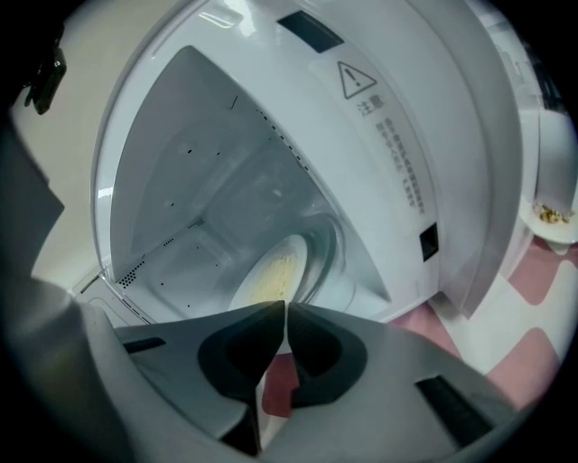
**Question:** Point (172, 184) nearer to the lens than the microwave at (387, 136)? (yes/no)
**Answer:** No.

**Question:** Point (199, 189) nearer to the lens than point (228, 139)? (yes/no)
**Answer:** No.

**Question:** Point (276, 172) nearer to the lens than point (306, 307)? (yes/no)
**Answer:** No.

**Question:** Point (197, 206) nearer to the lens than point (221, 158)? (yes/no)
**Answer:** No.

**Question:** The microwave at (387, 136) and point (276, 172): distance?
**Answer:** ~262 millimeters.

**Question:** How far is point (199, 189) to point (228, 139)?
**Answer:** ~118 millimeters.

